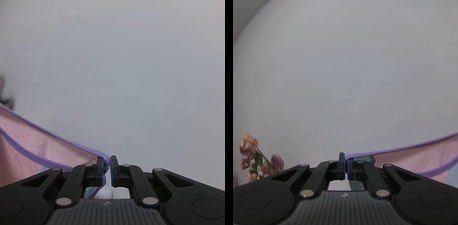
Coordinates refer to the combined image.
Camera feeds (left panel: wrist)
From the camera's viewpoint, the closer of pixel column 123, row 38 and pixel column 62, row 2 is pixel column 123, row 38.
Going straight from pixel column 44, row 85 to pixel column 62, row 2 covers 40.4 cm.
As the crow flies, pixel column 123, row 38 to pixel column 194, row 51 is 22.6 cm.
The straight-line distance between pixel column 43, row 100 and pixel column 121, row 224 is 63.3 cm.
The camera sees pixel column 53, row 100 at a depth of 57.0 cm.
In this image, the depth of pixel column 43, row 100 is roughly 59.1 cm.
The z-distance from the camera to pixel column 194, row 51 is 36.9 cm.
The range from the camera to pixel column 44, row 85 is 58.3 cm.
